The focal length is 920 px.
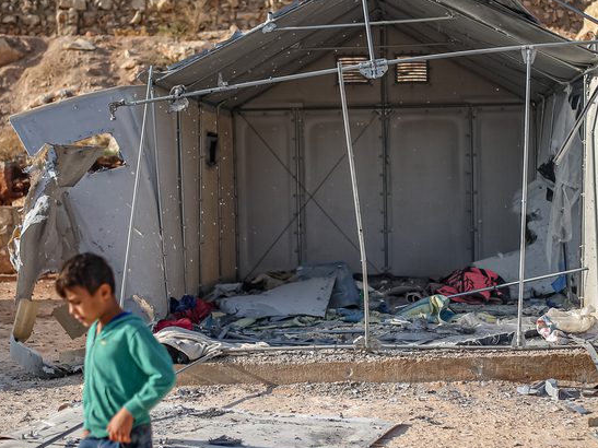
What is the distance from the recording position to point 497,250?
476 inches

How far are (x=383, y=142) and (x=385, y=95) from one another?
615 millimetres

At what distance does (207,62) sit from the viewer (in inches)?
340

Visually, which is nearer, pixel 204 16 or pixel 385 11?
pixel 385 11

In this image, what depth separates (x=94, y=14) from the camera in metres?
21.5

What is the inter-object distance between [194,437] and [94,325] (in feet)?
7.66

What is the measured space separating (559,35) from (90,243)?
14.3ft

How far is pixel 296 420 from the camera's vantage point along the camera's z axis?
20.1ft

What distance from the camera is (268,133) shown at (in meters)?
12.4

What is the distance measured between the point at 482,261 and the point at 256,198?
3.18m

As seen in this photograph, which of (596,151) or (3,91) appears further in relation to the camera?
(3,91)

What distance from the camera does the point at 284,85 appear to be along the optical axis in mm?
12378

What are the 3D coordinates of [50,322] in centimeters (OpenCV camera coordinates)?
(-293, 118, 1117)

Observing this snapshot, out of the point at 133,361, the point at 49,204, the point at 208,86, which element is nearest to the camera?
the point at 133,361

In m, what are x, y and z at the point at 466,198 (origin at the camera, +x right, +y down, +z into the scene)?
(2.22, -0.34, 12.17)

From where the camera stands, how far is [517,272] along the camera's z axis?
1076 cm

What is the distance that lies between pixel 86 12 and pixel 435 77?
1173 centimetres

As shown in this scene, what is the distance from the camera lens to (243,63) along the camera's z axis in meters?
9.86

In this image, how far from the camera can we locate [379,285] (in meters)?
11.5

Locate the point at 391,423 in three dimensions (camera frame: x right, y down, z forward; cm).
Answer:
(61, 131, 598)

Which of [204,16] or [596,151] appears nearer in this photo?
[596,151]

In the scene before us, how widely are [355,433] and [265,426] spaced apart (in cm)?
63

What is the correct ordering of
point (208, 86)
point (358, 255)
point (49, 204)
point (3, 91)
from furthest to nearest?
point (3, 91) → point (358, 255) → point (208, 86) → point (49, 204)
